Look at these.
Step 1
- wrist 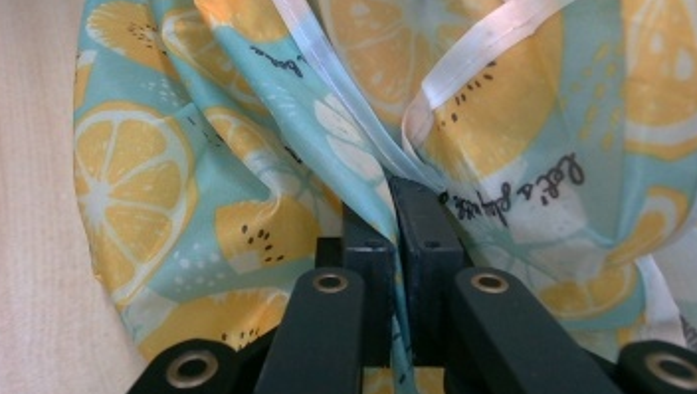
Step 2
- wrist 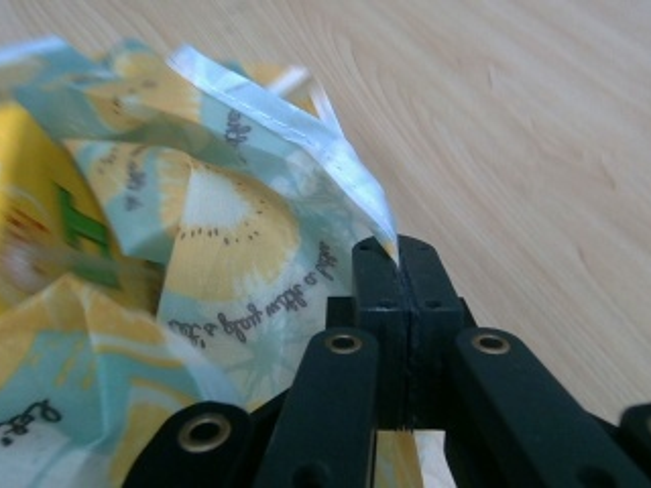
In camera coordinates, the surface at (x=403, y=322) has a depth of 0.081 metres.
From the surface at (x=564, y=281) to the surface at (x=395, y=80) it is 0.163 metres.
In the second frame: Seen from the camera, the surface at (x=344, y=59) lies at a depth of 0.296 metres.
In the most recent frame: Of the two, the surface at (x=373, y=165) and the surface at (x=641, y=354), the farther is the surface at (x=373, y=165).
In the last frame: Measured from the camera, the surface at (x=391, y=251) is 0.104 metres away.
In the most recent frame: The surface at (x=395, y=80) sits 0.286 metres from the camera.
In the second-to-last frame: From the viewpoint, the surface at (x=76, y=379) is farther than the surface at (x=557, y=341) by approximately 0.059 metres.
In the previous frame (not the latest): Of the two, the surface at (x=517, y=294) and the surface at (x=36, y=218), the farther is the surface at (x=36, y=218).
